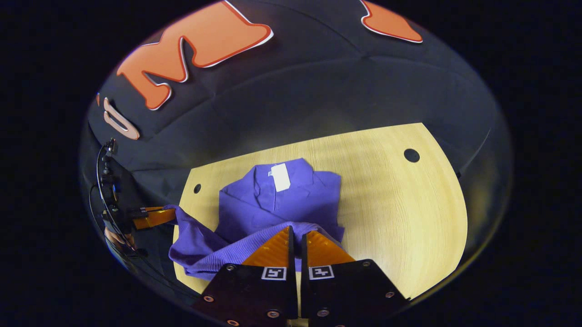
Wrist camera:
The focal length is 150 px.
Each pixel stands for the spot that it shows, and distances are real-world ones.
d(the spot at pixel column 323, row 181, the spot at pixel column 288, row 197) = 107 millimeters
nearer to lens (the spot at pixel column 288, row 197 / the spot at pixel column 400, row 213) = the spot at pixel column 400, row 213
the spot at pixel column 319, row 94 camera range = 283 millimeters
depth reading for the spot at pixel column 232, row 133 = 412 millimeters
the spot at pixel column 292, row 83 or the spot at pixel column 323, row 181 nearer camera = the spot at pixel column 292, row 83
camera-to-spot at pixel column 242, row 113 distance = 327 millimeters
